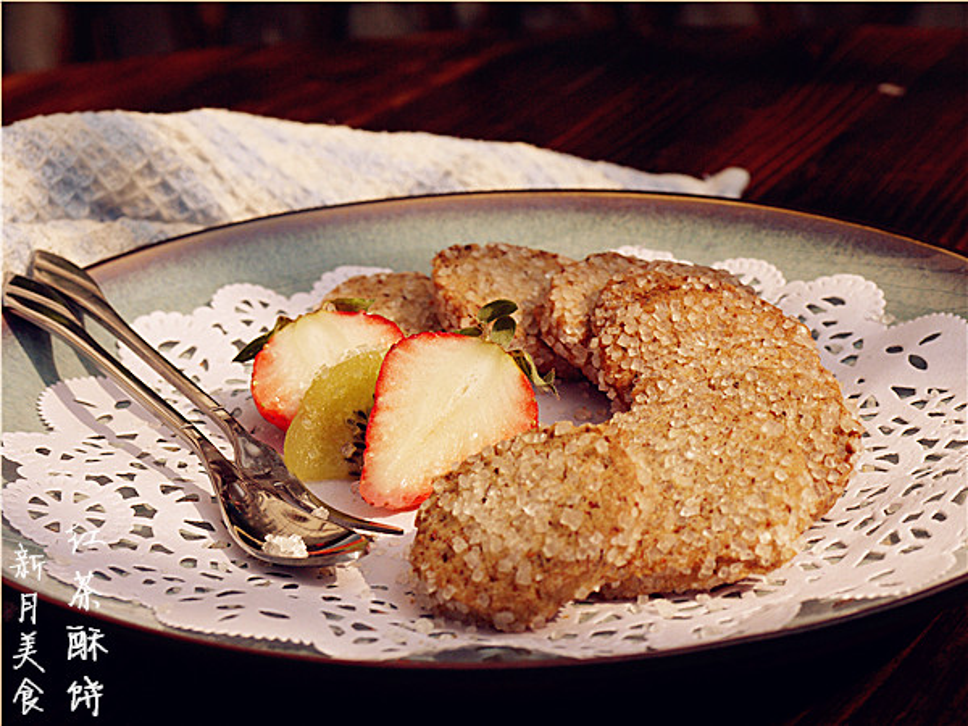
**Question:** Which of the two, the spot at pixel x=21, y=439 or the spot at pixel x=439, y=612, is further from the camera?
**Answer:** The spot at pixel x=21, y=439.

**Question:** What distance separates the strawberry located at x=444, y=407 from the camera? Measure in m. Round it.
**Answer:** Around 0.29 m.

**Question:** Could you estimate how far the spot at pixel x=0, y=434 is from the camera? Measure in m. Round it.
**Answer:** Around 0.31 m.

